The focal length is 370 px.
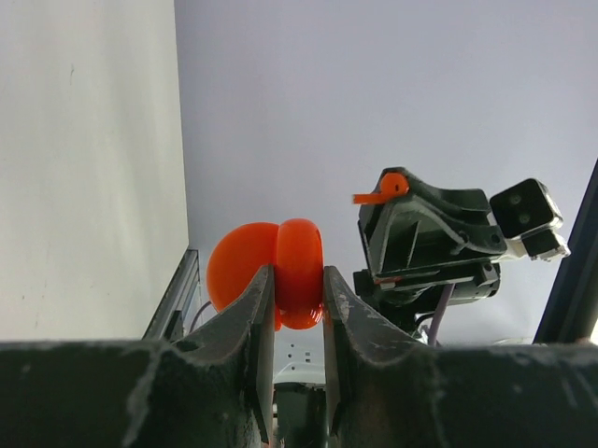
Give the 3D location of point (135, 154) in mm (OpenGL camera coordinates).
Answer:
(-199, 81, -427)

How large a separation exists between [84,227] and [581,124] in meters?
0.92

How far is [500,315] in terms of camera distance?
92.7 cm

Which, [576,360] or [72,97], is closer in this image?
[576,360]

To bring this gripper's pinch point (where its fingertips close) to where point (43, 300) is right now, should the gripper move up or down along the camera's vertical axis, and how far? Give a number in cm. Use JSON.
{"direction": "down", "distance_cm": 3.4}

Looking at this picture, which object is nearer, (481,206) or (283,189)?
(481,206)

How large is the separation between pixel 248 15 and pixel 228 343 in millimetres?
702

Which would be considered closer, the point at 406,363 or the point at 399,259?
the point at 406,363

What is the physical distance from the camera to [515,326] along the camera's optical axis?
3.100ft

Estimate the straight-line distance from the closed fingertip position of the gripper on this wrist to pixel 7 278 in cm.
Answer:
18.6

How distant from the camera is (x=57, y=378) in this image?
1.25 inches

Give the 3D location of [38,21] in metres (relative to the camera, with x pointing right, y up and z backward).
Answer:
(-0.177, 0.134, -0.240)

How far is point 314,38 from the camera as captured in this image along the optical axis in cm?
66.9

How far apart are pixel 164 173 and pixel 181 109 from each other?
197 millimetres

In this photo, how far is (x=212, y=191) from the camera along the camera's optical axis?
0.75m

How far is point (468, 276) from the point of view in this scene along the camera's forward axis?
0.913 ft

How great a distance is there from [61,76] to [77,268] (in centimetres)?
14.9

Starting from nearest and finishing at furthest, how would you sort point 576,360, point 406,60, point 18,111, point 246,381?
point 576,360 → point 246,381 → point 18,111 → point 406,60

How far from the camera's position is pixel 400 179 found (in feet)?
0.69

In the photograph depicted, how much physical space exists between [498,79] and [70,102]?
0.74 meters

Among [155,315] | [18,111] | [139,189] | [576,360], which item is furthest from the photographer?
[155,315]

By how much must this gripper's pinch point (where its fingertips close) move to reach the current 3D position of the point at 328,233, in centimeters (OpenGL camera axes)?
(5.4, -0.4, -65.3)

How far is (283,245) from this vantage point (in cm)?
14.5

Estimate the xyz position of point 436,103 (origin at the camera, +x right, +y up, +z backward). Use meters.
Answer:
(0.264, 0.240, -0.725)

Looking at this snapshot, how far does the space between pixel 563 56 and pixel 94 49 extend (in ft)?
2.69

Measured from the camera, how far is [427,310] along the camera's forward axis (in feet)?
1.18

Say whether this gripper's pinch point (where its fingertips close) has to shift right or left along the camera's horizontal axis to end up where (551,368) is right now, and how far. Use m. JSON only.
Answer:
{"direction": "right", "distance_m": 0.025}
